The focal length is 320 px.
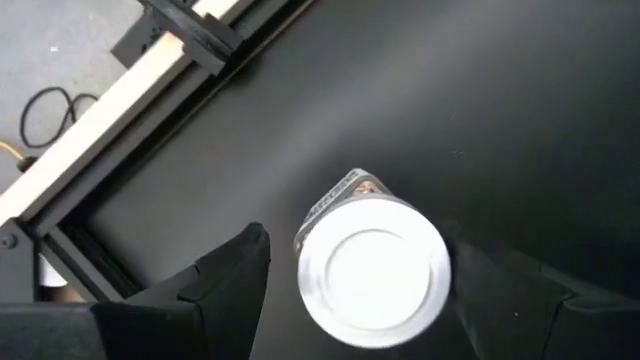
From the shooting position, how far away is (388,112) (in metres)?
0.19

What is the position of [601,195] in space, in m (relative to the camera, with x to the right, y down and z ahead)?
(0.163, 0.007, 0.187)

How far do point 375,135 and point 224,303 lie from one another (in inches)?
5.66

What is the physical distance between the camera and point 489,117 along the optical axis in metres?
0.19

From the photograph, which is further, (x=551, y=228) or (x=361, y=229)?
(x=551, y=228)

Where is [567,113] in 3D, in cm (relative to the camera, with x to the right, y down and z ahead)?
(14.2, -4.0, 18.5)

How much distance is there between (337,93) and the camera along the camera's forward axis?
0.19 m

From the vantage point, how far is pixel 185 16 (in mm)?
159

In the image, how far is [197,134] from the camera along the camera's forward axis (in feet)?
0.64

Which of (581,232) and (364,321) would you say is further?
(581,232)

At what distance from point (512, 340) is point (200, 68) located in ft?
0.58

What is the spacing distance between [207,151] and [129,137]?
42 mm

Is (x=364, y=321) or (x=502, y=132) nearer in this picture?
(x=364, y=321)

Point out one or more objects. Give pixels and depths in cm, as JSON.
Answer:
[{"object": "white-lidded jar", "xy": [372, 272], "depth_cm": 9.1}]

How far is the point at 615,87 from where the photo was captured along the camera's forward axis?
0.18 metres

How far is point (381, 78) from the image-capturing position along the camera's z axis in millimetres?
189

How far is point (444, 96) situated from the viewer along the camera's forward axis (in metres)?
0.19

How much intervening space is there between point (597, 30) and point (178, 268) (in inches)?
11.14
